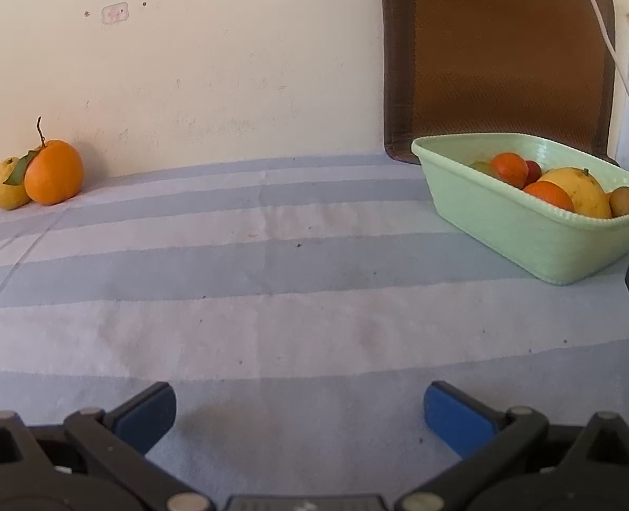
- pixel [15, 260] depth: 279 mm
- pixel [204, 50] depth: 424 mm
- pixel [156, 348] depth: 186 mm
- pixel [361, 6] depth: 411 mm
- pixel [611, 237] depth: 183 mm
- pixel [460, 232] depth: 277 mm
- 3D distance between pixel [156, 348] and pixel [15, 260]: 212 mm
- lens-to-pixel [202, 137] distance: 483 mm
